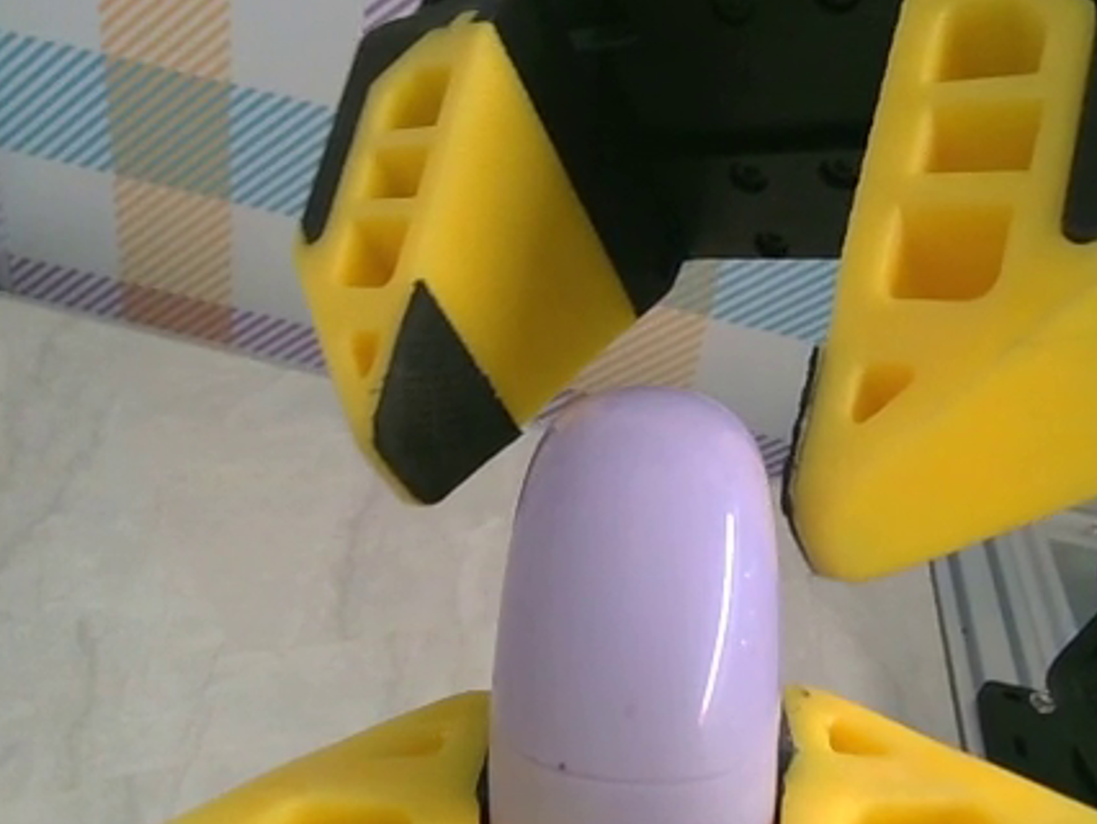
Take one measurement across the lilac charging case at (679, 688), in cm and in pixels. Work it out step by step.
Actual size ≈ 1.9 cm
Opposite edges: (493, 688), (781, 688)
Apparent size = 781 − 493 = 288 px
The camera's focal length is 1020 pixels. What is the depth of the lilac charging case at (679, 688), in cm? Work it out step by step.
Depth = focal length × actual size / apparent size = 1020 × 1.9 / 288 = 6.7 cm
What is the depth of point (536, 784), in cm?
6.3
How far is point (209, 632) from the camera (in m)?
0.51
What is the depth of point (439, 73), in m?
0.14
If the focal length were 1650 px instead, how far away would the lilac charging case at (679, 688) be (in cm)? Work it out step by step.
Depth = focal length × actual size / apparent size = 1650 × 1.9 / 288 = 10.9 cm
